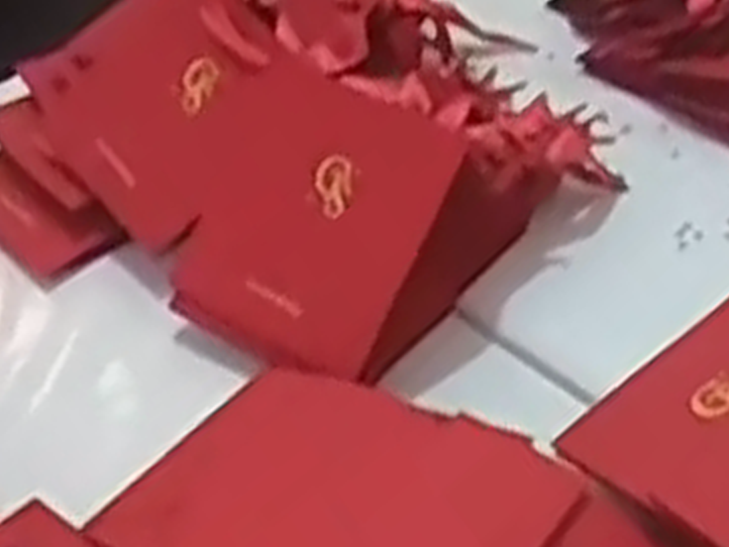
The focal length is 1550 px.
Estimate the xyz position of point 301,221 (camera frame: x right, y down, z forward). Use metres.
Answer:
(-0.033, -0.028, 0.825)

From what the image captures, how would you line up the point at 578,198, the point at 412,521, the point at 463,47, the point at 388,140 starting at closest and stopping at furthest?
the point at 412,521, the point at 388,140, the point at 578,198, the point at 463,47

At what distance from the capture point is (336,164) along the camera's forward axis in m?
0.824

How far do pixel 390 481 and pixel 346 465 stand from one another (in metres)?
0.023

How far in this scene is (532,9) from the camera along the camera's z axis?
1075mm

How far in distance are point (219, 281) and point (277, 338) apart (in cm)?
5.0

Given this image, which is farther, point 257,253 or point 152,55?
point 152,55

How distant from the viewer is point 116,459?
84.6cm

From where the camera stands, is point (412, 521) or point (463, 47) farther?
point (463, 47)

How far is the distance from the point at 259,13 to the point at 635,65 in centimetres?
23.6

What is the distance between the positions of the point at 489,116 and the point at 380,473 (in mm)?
240

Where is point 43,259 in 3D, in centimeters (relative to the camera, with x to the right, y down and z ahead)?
(-19.1, -0.9, 94.3)

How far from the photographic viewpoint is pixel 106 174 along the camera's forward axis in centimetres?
93.2

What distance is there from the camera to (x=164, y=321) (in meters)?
0.892

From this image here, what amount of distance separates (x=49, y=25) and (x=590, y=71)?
131.8 cm

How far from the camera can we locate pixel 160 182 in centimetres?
89.7

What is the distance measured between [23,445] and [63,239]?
0.134 meters

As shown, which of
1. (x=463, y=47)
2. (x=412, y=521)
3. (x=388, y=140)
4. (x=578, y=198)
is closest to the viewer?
(x=412, y=521)

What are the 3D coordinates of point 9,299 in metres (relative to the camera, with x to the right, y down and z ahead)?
(-0.211, 0.016, 0.943)

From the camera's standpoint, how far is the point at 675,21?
0.935 metres

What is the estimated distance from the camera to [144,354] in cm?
88.3

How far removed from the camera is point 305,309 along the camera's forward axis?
81.3cm
